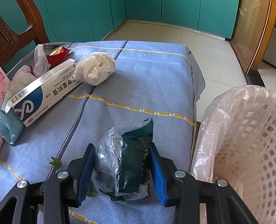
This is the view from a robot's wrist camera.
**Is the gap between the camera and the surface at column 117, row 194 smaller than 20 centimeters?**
Yep

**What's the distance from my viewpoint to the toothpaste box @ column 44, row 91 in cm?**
19.0

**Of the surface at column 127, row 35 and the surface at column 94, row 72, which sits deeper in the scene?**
surface at column 127, row 35

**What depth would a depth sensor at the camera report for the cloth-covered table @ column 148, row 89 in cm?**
22.4

